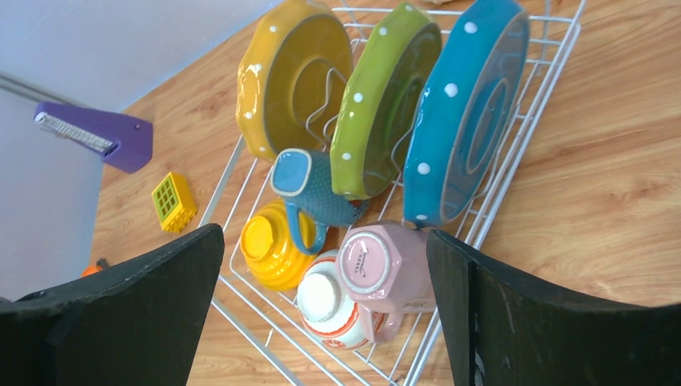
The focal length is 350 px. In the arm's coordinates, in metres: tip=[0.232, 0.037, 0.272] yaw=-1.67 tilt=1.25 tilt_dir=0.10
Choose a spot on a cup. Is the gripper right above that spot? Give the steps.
Cup: at (381, 263)
Spot straight below the gripper: (461, 274)
Error right in the image ≈ -0.027 m
Error up in the image ≈ 0.000 m
Image right, in the arm's axes = (cos(yaw), sin(yaw)) = (cos(-1.67), sin(-1.67)) = (-0.099, -0.995)
Image up, in the arm's axes = (-sin(yaw), cos(yaw)) = (0.995, -0.099)
Move = error right · image right + error up · image up = -0.027 · (-0.099, -0.995) + 0.000 · (0.995, -0.099) = (0.003, 0.027) m
Goal = tip + move = (0.232, 0.037) + (0.003, 0.027) = (0.235, 0.064) m
Distance to move = √(0.003² + 0.027²) = 0.027 m
Lined up (within 0.02 m)? 0.027 ≥ 0.02, so no
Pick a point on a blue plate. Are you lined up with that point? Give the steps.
Blue plate: at (464, 108)
Spot straight below the gripper: (461, 274)
Error right in the image ≈ 0.053 m
Error up in the image ≈ 0.084 m
Image right, in the arm's axes = (cos(yaw), sin(yaw)) = (cos(-1.67), sin(-1.67)) = (-0.099, -0.995)
Image up, in the arm's axes = (-sin(yaw), cos(yaw)) = (0.995, -0.099)
Move = error right · image right + error up · image up = 0.053 · (-0.099, -0.995) + 0.084 · (0.995, -0.099) = (0.078, -0.061) m
Goal = tip + move = (0.232, 0.037) + (0.078, -0.061) = (0.310, -0.024) m
Distance to move = √(0.078² + (-0.061)²) = 0.099 m
Lined up (within 0.02 m)? 0.099 ≥ 0.02, so no
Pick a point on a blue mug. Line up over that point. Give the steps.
Blue mug: at (301, 172)
Spot straight below the gripper: (461, 274)
Error right in the image ≈ -0.114 m
Error up in the image ≈ 0.094 m
Image right, in the arm's axes = (cos(yaw), sin(yaw)) = (cos(-1.67), sin(-1.67)) = (-0.099, -0.995)
Image up, in the arm's axes = (-sin(yaw), cos(yaw)) = (0.995, -0.099)
Move = error right · image right + error up · image up = -0.114 · (-0.099, -0.995) + 0.094 · (0.995, -0.099) = (0.105, 0.104) m
Goal = tip + move = (0.232, 0.037) + (0.105, 0.104) = (0.337, 0.141) m
Distance to move = √(0.105² + 0.104²) = 0.148 m
Lined up already (within 0.02 m)? 0.148 ≥ 0.02, so no
